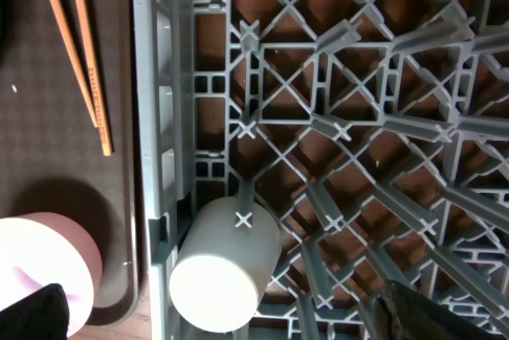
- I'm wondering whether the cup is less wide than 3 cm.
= No
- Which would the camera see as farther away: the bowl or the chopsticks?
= bowl
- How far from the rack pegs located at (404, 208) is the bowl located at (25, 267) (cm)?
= 33.7
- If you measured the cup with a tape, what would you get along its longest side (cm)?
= 9.0
